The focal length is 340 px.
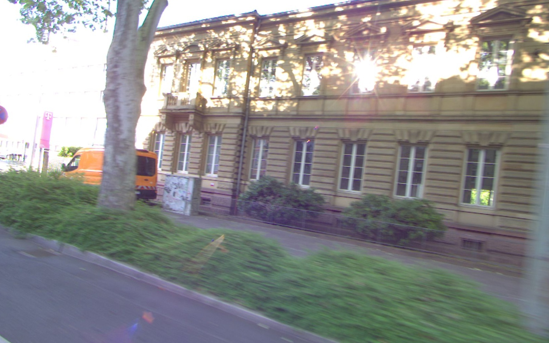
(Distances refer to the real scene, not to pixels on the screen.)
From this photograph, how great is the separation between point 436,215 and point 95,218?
10.1 m

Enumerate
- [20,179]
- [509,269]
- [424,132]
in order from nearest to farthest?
[20,179]
[509,269]
[424,132]

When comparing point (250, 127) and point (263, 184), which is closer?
point (263, 184)

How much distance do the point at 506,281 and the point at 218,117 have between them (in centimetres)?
1459

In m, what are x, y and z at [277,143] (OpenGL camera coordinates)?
(0.16, 1.36, -17.31)

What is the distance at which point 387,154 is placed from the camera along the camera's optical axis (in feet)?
48.4

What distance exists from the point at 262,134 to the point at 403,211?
28.7 feet

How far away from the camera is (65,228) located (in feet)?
20.2

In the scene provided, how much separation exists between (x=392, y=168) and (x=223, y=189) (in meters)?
8.55

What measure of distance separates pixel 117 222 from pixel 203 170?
13088 mm

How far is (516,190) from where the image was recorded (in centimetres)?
1258

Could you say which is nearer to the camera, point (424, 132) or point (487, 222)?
point (487, 222)

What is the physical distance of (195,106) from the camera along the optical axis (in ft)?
61.2

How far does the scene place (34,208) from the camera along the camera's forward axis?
6.87m

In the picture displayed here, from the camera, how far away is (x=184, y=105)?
62.4 ft

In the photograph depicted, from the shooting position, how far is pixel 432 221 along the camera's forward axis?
11.4 m

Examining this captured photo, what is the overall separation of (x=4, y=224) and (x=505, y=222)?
1540 cm

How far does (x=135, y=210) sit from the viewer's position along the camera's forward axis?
6.63 metres

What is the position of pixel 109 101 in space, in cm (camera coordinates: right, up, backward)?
(-334, 137, -678)

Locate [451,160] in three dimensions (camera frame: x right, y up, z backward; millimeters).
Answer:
(7013, 400, -13670)

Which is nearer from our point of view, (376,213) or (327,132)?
(376,213)

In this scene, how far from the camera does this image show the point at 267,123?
17.8 meters

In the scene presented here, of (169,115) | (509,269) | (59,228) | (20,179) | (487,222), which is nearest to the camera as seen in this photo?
(59,228)
